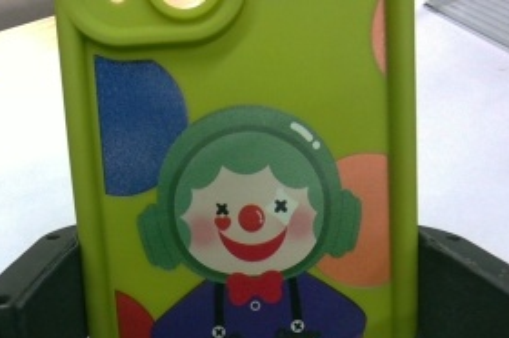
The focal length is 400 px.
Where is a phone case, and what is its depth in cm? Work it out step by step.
Pixel: (239, 99)
Edges: (77, 218), (415, 218)
Size in the image = 415 - 77 = 338 px
Real size: about 6.9 cm
Distance from the camera = focal length * real size / size in the image = 400 * 6.9 / 338 = 8.2 cm
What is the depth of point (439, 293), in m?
0.077
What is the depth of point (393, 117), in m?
0.078
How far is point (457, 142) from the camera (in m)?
0.248
